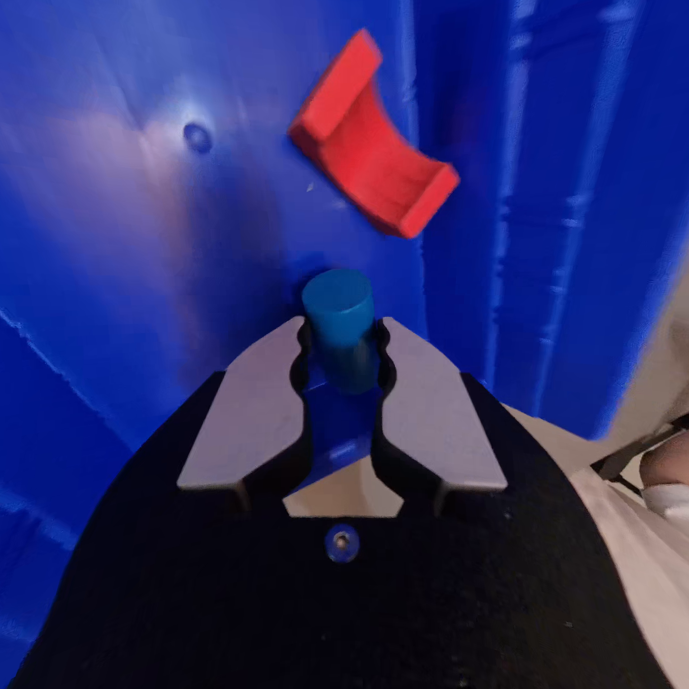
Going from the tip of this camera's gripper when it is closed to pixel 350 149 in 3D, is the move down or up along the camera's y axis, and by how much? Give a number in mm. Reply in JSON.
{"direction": "up", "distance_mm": 67}

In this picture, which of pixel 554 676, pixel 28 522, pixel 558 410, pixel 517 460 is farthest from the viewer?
pixel 558 410

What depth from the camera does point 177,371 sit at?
144mm

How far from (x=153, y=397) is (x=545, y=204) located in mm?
186

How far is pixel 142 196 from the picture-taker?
0.11 meters

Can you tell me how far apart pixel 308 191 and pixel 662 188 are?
115mm

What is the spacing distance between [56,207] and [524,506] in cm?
16.6

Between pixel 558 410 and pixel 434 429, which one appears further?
pixel 558 410

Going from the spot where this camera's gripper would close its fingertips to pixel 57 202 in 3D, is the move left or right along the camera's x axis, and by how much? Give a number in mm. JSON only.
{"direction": "left", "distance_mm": 101}

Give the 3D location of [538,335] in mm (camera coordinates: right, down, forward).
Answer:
(80, -4, 120)

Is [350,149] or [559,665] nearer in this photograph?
[559,665]

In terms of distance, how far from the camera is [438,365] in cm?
9.5

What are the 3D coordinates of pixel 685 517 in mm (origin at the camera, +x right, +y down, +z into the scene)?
(503, 255, 426)

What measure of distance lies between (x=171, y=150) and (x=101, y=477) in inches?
5.48

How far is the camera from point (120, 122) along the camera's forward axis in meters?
0.10

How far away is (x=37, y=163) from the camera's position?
96 millimetres

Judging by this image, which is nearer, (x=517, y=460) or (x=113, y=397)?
(x=517, y=460)

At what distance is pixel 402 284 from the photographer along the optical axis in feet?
0.56

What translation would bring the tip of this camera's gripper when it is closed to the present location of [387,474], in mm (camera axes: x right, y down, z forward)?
(11, 44, -69)

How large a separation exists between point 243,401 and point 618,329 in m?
0.12

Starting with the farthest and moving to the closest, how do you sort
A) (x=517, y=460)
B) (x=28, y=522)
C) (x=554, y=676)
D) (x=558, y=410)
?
(x=558, y=410) → (x=28, y=522) → (x=517, y=460) → (x=554, y=676)

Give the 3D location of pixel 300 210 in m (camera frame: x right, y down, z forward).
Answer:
(-0.020, -0.061, 0.131)

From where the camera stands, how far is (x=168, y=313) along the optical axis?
5.14 inches

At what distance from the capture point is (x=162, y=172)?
0.11 meters

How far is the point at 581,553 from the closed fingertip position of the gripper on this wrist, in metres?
0.11

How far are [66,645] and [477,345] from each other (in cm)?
16.2

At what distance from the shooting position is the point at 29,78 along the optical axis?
0.09 meters
